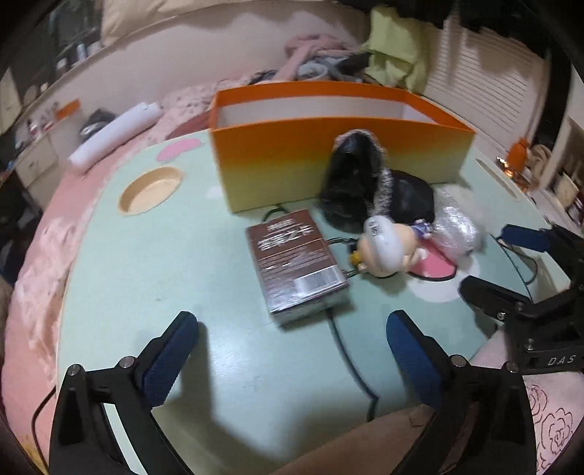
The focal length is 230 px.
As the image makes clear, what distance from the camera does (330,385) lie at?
0.092m

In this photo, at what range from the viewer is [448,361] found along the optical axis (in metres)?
0.058

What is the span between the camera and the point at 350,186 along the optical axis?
0.123 metres

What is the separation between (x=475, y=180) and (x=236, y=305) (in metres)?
0.297

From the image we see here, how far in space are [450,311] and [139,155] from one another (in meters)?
0.383

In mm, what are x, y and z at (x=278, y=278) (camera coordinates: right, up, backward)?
(-6, -14, -106)

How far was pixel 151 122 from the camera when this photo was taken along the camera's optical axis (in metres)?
0.779

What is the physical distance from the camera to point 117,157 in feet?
2.086

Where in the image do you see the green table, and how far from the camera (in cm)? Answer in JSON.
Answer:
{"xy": [164, 285], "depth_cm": 12.5}

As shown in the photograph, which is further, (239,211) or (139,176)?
(139,176)

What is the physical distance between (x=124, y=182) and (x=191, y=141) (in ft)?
0.332

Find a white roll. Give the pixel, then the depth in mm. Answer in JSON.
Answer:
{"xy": [113, 135], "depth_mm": 667}

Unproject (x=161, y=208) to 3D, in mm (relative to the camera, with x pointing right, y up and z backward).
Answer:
(-113, 35, -171)

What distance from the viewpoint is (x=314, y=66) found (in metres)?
0.701

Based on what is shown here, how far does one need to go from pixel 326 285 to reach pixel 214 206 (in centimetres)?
11.4

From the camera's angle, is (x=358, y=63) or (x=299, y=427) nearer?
(x=299, y=427)

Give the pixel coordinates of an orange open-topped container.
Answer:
(329, 161)

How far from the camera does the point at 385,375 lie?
0.092 m

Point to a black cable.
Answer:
(344, 353)

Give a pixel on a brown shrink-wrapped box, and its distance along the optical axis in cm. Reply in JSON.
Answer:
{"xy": [292, 263], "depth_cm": 11.0}

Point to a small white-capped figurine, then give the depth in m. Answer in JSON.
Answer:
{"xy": [383, 249], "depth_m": 0.103}

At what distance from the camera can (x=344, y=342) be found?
10.5 cm

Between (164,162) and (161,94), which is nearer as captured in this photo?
(164,162)
